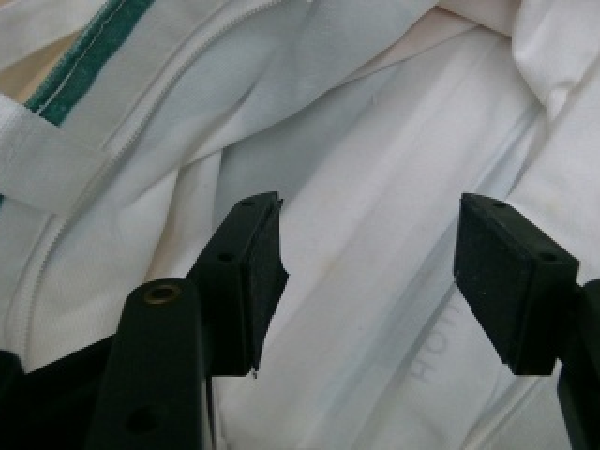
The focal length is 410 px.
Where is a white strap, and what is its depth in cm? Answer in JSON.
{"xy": [10, 152], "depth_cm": 11.0}
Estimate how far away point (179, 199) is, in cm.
17.9
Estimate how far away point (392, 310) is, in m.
0.18
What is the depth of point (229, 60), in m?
0.16
